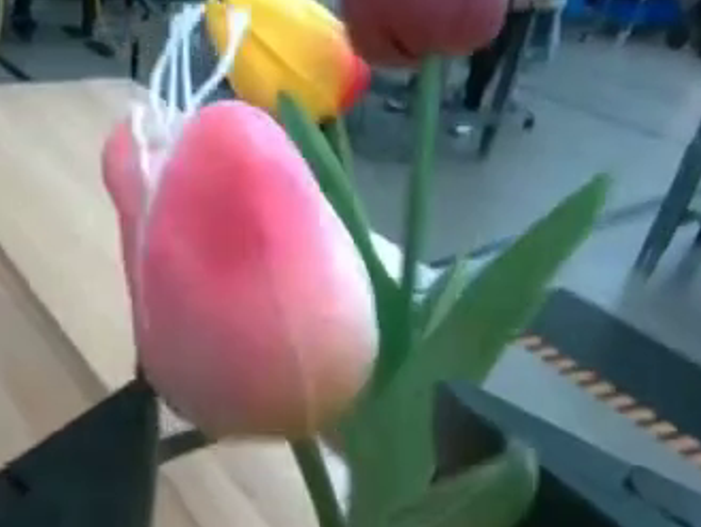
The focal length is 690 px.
- Is pixel 593,350 further back in the scene than pixel 576,92?
- Nope
- I need the actual distance from pixel 576,92 to pixel 67,225, not the on-screen one. Answer in m. Answer in a sentence.
- The actual distance between pixel 576,92 and pixel 67,225 is close to 4.66 m.
- need distance pixel 35,5 to pixel 680,11
Answer in m. Answer in a sentence.
- The straight-line distance between pixel 35,5 and pixel 680,11 is 4.33 m.
- i need the depth for pixel 655,286
Answer in m. Answer in a sentence.
- The depth of pixel 655,286 is 2.76 m.
- How far is pixel 471,186 away from pixel 655,286 in m? Answer in a sentence.
- Pixel 471,186 and pixel 655,286 sit about 0.88 m from each other.
- Tell me the distance between the camera and pixel 67,225. Answer in m. Answer in a sentence.
- The camera sees pixel 67,225 at a depth of 0.34 m.
- depth of pixel 680,11
Answer in m. Answer in a sentence.
- The depth at pixel 680,11 is 5.23 m.
